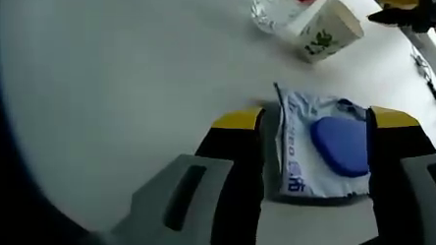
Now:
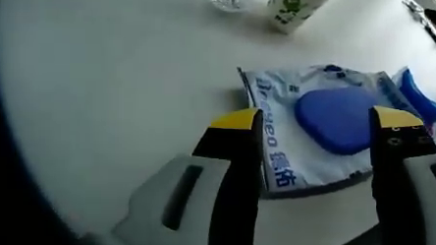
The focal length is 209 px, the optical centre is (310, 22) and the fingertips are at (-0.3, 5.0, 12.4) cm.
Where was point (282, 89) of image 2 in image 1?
[305, 110]
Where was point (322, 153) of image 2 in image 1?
[327, 171]
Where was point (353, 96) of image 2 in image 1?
[358, 128]
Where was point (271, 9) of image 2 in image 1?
[303, 39]
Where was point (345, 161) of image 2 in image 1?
[344, 181]
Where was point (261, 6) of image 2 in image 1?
[293, 34]
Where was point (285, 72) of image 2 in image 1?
[309, 96]
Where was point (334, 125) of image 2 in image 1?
[340, 149]
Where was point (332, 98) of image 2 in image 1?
[341, 127]
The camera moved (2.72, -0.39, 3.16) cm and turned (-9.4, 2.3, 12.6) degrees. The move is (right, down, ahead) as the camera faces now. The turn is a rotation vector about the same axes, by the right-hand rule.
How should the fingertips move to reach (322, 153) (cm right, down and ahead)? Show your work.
Same point in image 1: (327, 171)
Lens distortion: too large to triangulate
Depth: about 15.1 cm
Right of the camera: about 1.0 cm
Down from the camera: about 11.1 cm
From the fingertips = (right, down, depth) - fingertips = (1.0, 11.1, 15.1) - (-0.3, 5.0, 12.4) = (1.3, 6.1, 2.7) cm
Would closing now pinch that exact spot? no
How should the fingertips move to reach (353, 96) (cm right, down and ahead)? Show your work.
Same point in image 1: (358, 128)
Lens distortion: too large to triangulate
Depth: about 21.9 cm
Right of the camera: about 4.7 cm
Down from the camera: about 8.3 cm
From the fingertips = (right, down, depth) - fingertips = (4.7, 8.3, 21.9) - (-0.3, 5.0, 12.4) = (5.0, 3.3, 9.5) cm
Would closing now pinch that exact spot? no
